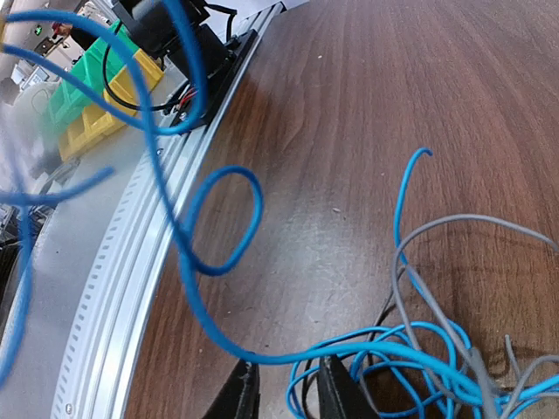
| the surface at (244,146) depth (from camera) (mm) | 228 |
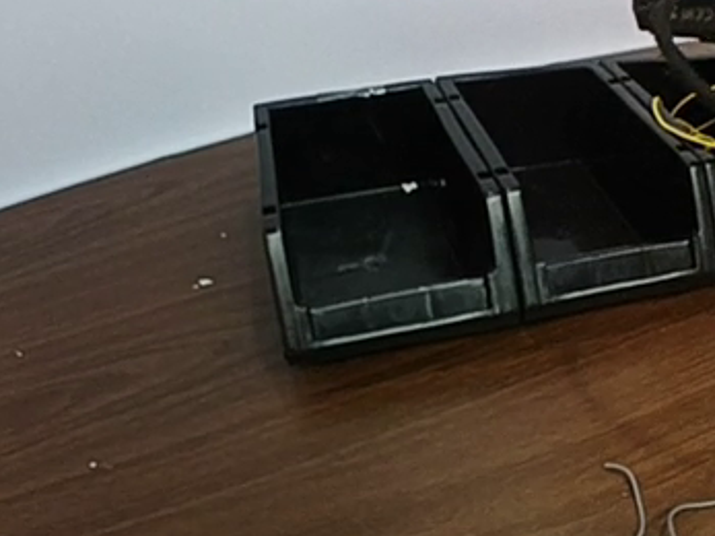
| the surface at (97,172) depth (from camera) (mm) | 577 |
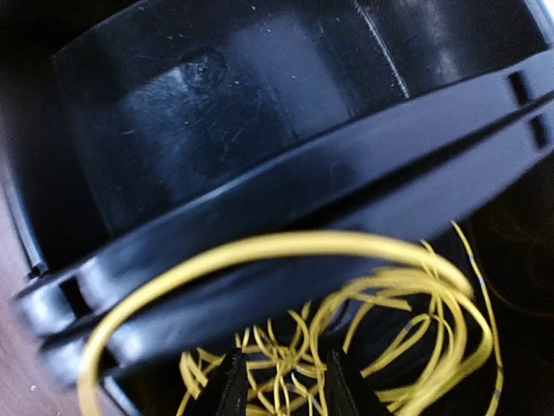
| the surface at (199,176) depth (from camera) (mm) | 113 |
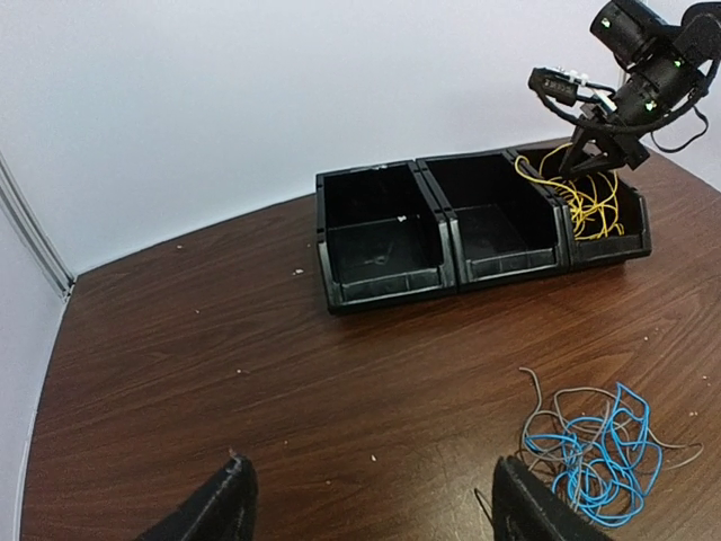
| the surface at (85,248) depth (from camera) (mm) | 512 |
